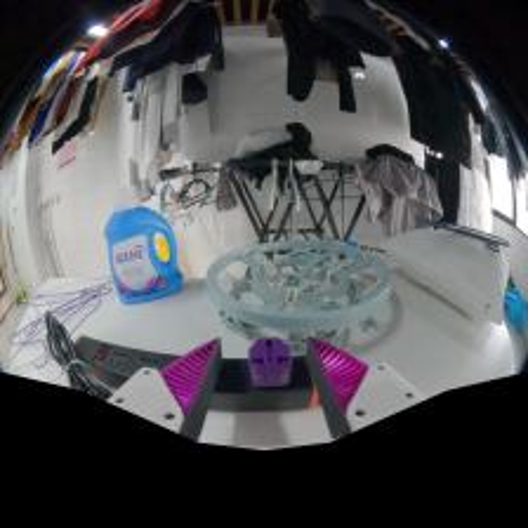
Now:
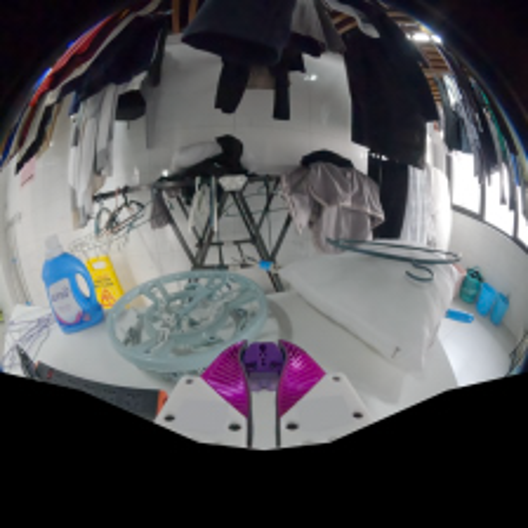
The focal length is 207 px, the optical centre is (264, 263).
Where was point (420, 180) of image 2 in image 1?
[468, 180]
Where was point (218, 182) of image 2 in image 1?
[294, 165]
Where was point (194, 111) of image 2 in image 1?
[256, 100]
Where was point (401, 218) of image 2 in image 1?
[455, 215]
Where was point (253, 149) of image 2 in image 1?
[317, 140]
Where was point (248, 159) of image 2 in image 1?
[317, 147]
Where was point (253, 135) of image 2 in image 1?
[316, 127]
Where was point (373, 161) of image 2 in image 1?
[429, 158]
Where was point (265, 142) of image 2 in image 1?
[327, 134]
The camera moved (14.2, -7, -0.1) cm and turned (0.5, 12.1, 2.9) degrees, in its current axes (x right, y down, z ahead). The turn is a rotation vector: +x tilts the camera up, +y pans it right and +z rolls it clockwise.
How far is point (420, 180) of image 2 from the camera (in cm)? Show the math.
In image 1: (468, 180)
Lens distortion: too large to triangulate
Depth by eye ≈ 118.3 cm
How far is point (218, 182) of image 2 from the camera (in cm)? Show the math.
In image 1: (294, 165)
Lens distortion: too large to triangulate
Depth by eye ≈ 86.7 cm
